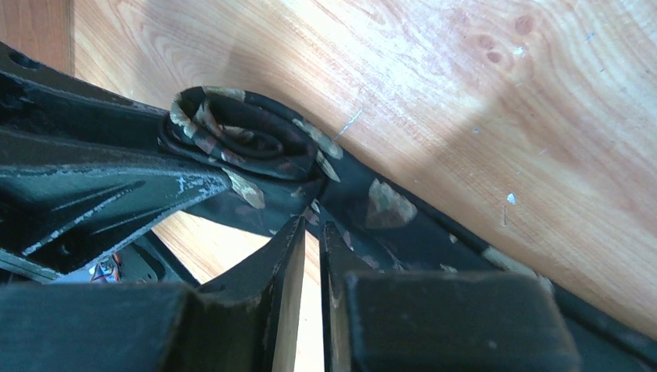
<question>Need depth of point column 641, row 282 from the camera.</question>
<answer>113 millimeters</answer>
<question>Report the depth value at point column 251, row 173.</question>
<answer>140 millimeters</answer>
<question>Work out which of point column 372, row 56 and point column 121, row 88 is closer to the camera.</question>
<answer>point column 372, row 56</answer>
<question>Compute the depth of point column 293, row 120 in camera coordinates.</question>
<answer>151 millimeters</answer>
<question>What's the camera's distance to point column 372, row 57?</question>
<answer>128 millimeters</answer>
<question>What distance is there between point column 372, row 57 and point column 18, row 57?</question>
<answer>135 millimeters</answer>
<question>Checking: how far is point column 293, row 120 from point column 251, row 173?</question>
<answer>31 millimeters</answer>
<question>If you stretched a string from point column 641, row 282 straight to point column 372, row 56, how long would it be?</question>
<answer>121 millimeters</answer>
